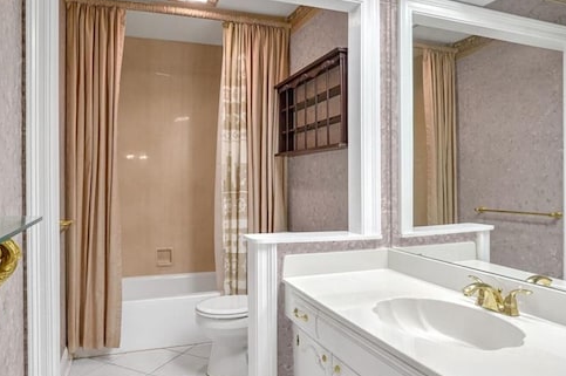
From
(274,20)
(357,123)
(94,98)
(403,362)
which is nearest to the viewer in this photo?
(403,362)

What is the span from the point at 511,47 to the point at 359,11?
0.85 m

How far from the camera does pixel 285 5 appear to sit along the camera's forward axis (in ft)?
9.79

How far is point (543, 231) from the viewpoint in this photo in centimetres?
133

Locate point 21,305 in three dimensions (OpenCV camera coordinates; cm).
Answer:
(-96, 43, 139)

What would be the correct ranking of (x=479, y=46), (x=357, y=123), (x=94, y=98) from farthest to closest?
(x=94, y=98), (x=357, y=123), (x=479, y=46)

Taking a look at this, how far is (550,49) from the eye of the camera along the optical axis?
1.26 meters

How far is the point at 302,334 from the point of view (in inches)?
68.9

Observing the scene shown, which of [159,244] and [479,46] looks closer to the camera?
[479,46]

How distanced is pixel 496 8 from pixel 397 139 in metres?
0.70

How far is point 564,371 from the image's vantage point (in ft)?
3.13

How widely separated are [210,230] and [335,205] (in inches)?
62.9

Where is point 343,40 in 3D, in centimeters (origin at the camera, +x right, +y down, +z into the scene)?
(38, -94, 251)

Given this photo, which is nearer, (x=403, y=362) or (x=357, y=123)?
(x=403, y=362)

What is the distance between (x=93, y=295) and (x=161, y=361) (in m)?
0.66

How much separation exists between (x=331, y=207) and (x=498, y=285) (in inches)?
52.7

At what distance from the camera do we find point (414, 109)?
1968 millimetres

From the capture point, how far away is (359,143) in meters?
2.04

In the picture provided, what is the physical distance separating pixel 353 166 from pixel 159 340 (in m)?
1.99

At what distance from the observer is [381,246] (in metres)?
2.05

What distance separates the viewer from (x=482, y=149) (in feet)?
4.93

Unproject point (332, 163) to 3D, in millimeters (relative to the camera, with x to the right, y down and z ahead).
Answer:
(330, -168, 2704)

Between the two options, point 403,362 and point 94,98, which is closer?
point 403,362
